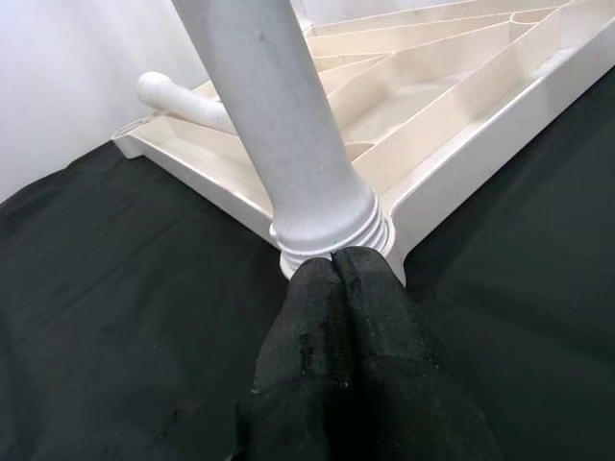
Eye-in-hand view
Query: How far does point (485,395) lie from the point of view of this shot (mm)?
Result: 121 mm
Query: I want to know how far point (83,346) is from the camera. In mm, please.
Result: 231 mm
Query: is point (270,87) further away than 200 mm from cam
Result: No
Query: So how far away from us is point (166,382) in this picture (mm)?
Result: 182 mm
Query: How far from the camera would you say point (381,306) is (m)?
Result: 0.068 m
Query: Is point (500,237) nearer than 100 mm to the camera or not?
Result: No
